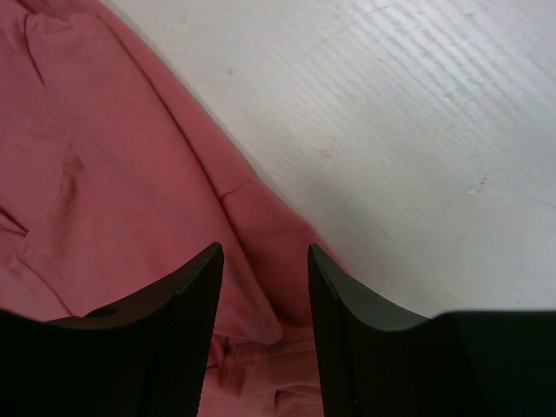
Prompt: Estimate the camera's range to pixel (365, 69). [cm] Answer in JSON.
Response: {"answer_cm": 16}

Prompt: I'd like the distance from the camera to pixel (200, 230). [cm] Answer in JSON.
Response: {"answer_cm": 19}

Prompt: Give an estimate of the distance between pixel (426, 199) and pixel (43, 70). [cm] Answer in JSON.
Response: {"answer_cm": 22}

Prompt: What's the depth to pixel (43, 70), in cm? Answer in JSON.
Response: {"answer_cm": 19}

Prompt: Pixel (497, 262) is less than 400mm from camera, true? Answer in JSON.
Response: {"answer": true}

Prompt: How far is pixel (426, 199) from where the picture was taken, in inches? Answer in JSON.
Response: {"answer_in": 6}

